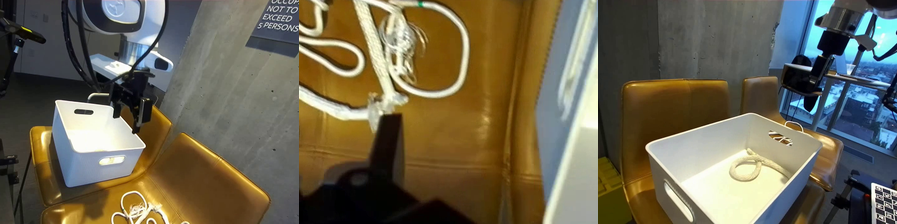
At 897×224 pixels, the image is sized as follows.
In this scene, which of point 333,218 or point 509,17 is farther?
point 509,17

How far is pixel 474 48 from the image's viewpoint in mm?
476

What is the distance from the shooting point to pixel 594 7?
0.312 m

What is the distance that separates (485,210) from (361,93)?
0.586 ft

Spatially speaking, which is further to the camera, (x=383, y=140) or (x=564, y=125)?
(x=564, y=125)

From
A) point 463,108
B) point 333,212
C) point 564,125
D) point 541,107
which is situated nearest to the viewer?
point 333,212

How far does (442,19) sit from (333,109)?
15.7 cm

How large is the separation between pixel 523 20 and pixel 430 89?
122 millimetres

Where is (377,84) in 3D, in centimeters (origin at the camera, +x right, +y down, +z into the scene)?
(-7.6, -3.0, 51.1)

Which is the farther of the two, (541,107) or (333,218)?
(541,107)

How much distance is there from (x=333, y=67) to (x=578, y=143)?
0.263 meters

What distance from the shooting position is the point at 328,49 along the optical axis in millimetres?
497

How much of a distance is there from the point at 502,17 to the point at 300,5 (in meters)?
0.202

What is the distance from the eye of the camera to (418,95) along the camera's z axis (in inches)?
19.80

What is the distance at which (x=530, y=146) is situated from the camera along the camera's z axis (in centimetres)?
50.6

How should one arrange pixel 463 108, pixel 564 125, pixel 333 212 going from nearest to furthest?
pixel 333 212 < pixel 564 125 < pixel 463 108

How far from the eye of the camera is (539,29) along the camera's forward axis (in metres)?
0.450

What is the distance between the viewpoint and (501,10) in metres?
0.453

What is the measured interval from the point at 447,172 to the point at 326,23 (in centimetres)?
19.7

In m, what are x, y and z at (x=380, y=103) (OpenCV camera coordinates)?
(-0.073, -0.010, 0.514)

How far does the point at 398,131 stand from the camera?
0.464 feet

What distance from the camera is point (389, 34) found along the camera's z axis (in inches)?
18.69

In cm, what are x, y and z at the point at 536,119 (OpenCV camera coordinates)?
(8.2, 0.7, 44.9)
